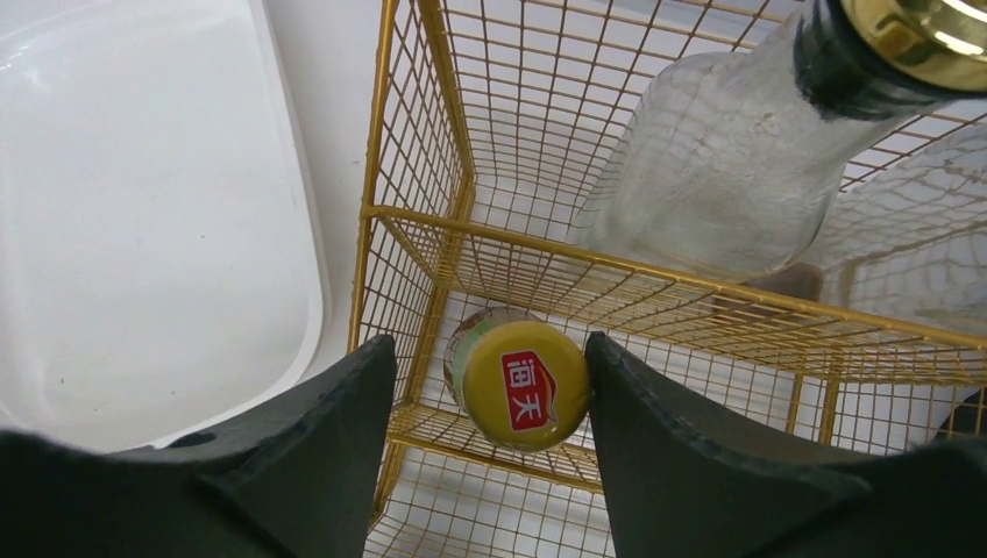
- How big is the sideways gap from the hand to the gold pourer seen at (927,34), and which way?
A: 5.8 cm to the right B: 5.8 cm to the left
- A
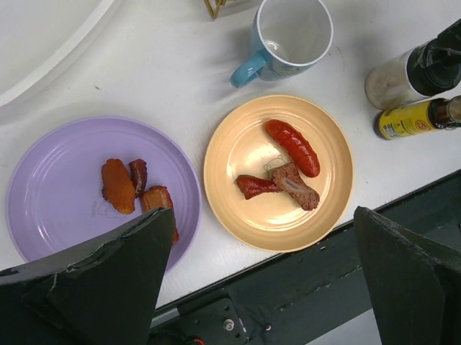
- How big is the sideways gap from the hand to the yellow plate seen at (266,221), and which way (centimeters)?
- 0.2 cm to the right
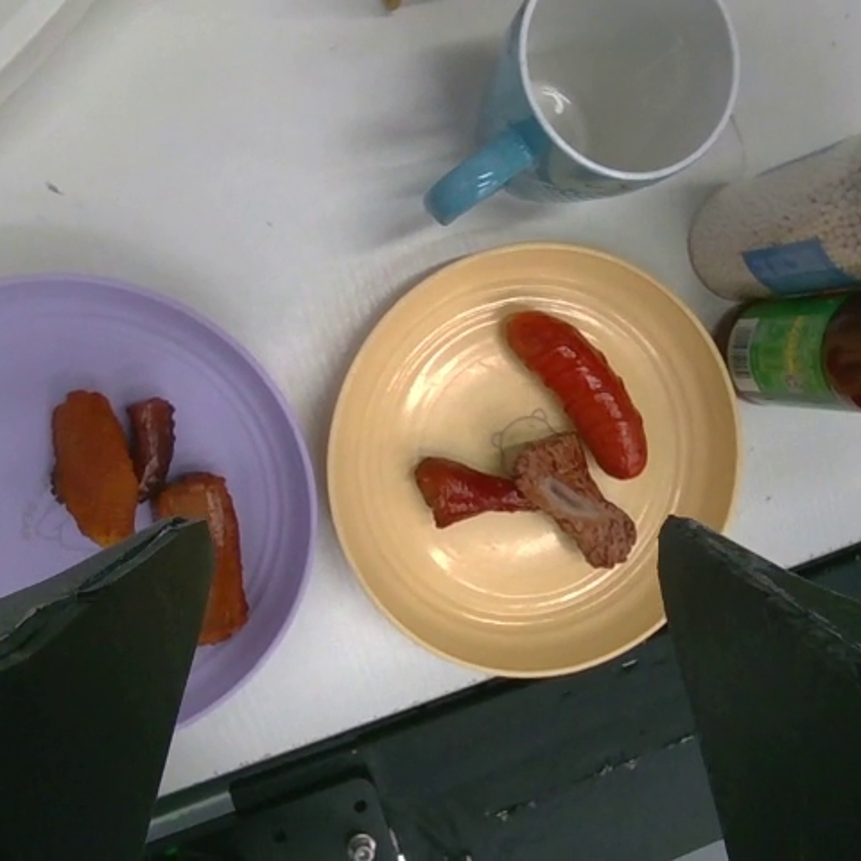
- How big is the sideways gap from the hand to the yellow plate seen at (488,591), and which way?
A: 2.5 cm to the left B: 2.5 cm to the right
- B
